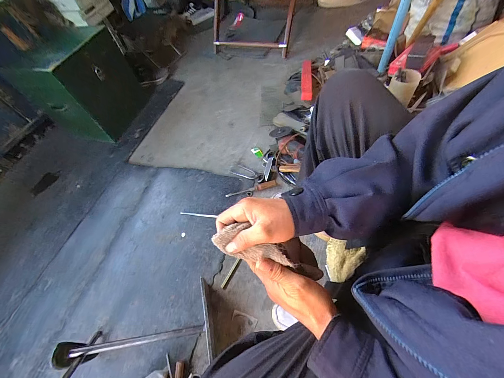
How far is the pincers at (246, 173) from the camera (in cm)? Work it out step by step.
Edge pixels: (231, 167), (262, 180)
Physical span ≈ 15.4 cm
Span in pixels = √((262 − 231)² + (180 − 167)²) = 34 px
Focal length ≈ 220 px
Depth = focal length × physical span / span in pixels = 220 × 15.4 / 34 = 99.6 cm
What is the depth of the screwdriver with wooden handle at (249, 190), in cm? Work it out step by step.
Edge pixels: (225, 197), (276, 182)
Physical span ≈ 22.4 cm
Span in pixels = √((276 − 225)² + (197 − 182)²) = 53 px
Depth = focal length × physical span / span in pixels = 220 × 22.4 / 53 = 93.0 cm
